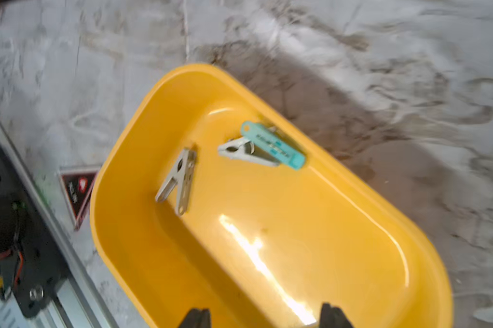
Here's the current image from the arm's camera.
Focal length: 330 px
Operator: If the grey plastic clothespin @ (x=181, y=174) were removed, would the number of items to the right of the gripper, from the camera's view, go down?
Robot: no
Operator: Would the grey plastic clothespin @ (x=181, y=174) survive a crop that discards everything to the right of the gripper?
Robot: yes
